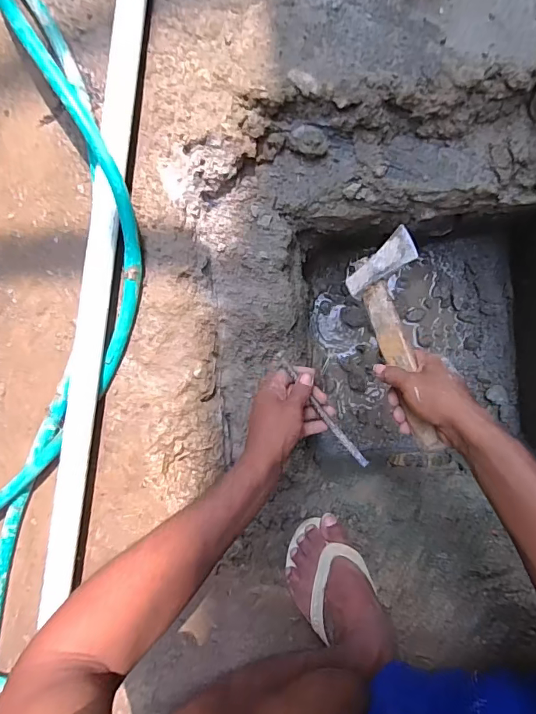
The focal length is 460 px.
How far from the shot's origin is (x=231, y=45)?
23.41 inches

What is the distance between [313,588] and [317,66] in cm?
66.3

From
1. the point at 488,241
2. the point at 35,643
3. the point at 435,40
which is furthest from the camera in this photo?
the point at 488,241

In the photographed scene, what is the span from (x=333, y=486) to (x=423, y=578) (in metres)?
0.183

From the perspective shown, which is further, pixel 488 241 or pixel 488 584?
pixel 488 241

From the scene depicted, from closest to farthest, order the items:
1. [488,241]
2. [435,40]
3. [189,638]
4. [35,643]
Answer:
[35,643] → [435,40] → [189,638] → [488,241]

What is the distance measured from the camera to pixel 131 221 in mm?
587

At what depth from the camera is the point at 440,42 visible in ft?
1.817

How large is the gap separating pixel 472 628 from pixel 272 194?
665mm

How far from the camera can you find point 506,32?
540mm

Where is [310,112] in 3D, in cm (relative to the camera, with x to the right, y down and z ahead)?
(6.1, -32.6, 61.7)

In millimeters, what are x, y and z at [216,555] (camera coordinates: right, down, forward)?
(-48, 195, 451)

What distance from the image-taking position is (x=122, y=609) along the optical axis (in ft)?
1.245

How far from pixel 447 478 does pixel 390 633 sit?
264 millimetres

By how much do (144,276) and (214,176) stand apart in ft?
0.536

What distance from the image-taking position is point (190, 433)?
642mm

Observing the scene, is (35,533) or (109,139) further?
(35,533)

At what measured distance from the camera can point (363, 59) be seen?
56.8cm

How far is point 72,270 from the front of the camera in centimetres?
62.7

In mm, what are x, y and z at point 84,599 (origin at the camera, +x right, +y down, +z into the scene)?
(-147, 200, 389)

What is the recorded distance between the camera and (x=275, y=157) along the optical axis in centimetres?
65.2

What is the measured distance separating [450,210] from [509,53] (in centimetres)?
19.8

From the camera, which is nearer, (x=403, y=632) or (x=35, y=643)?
(x=35, y=643)
